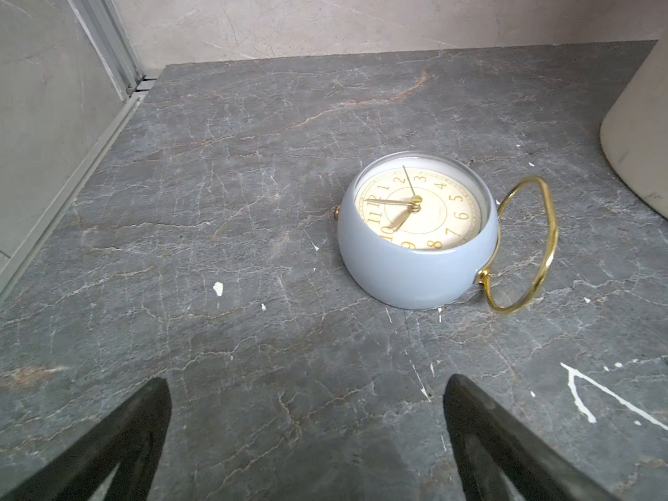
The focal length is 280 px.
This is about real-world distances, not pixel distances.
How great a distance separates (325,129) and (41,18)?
0.331 meters

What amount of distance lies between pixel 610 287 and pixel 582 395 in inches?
2.87

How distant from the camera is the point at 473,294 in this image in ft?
0.604

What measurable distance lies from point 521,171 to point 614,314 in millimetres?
117

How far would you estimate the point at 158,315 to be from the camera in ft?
0.560

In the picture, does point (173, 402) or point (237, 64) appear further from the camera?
point (237, 64)

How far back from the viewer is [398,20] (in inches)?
14.43

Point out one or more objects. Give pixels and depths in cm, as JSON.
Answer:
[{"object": "blue-grey clock", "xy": [415, 234], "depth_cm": 15.2}]

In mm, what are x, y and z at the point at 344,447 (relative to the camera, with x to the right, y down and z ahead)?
(4, 88, 139)

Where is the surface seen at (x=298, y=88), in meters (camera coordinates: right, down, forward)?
(-0.043, -0.180, 0.321)

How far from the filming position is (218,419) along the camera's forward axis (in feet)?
0.468

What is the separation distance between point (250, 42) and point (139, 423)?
439 mm

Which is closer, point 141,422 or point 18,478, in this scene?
point 141,422

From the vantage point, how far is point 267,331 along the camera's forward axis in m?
0.167

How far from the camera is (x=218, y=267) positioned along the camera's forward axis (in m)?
0.190

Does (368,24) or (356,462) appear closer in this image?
(356,462)

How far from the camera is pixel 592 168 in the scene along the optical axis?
0.814ft

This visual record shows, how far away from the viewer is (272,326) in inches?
6.66
